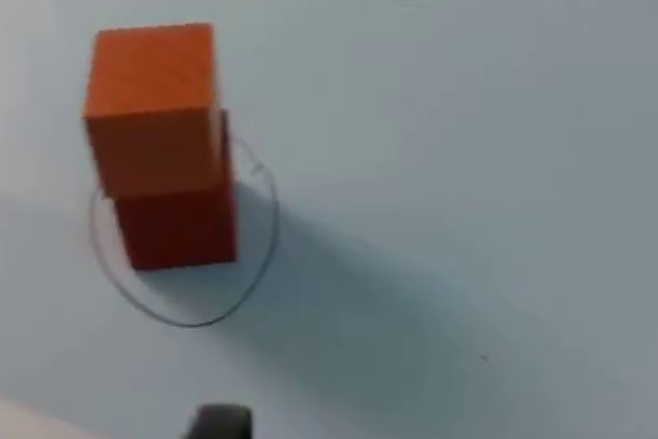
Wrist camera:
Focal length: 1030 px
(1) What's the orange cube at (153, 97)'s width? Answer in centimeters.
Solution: 5.0 centimeters
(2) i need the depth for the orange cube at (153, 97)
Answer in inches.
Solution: 15.7 inches
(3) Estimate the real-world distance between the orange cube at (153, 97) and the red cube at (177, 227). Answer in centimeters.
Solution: 7.1 centimeters
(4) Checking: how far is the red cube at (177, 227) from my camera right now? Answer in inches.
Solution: 17.6 inches
